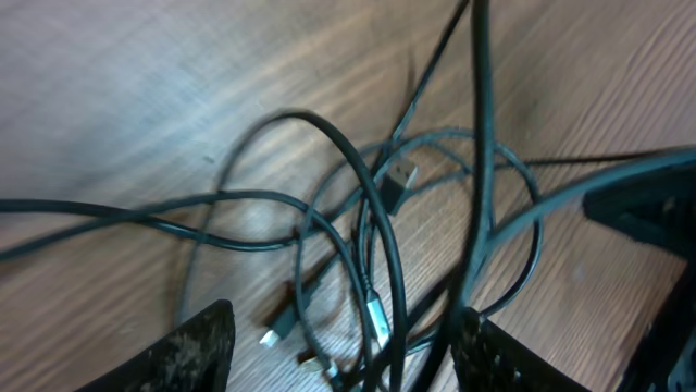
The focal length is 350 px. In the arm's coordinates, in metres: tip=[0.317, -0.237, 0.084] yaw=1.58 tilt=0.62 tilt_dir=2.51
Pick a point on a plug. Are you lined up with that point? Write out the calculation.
Plug: pixel (284, 317)
Where the gripper would land if lowered straight down: (275, 266)
Gap right in the picture ≈ 0.004 m
Gap up in the picture ≈ -0.026 m
Picture right, in the arm's axes = (cos(yaw), sin(yaw)) = (cos(1.58), sin(1.58)) = (-0.009, 1.000)
Picture up, in the arm's axes = (-sin(yaw), cos(yaw)) = (-1.000, -0.009)
Move = gap right · picture right + gap up · picture up = 0.004 · (-0.009, 1.000) + (-0.026) · (-1.000, -0.009) = (0.026, 0.004) m
Goal = tip + move = (0.317, -0.237) + (0.026, 0.004) = (0.343, -0.233) m
Length of the move = √(0.026² + 0.004²) = 0.026 m
Lined up (within 0.02 m)? 0.026 ≥ 0.02, so no
